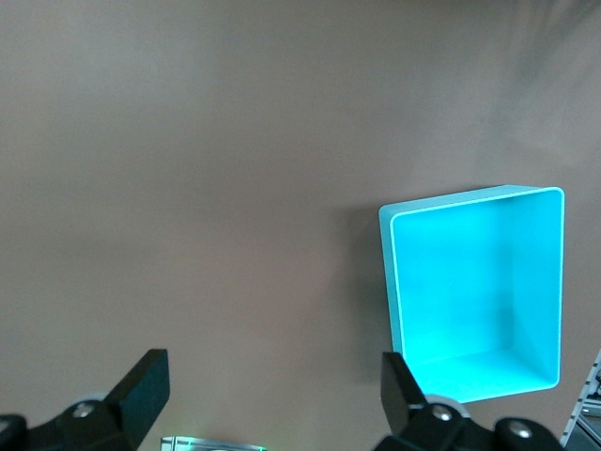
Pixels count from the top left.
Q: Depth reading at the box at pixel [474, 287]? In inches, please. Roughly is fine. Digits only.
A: 25
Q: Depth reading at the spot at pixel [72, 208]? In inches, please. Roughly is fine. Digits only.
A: 22
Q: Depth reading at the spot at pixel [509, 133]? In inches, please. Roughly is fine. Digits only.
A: 22
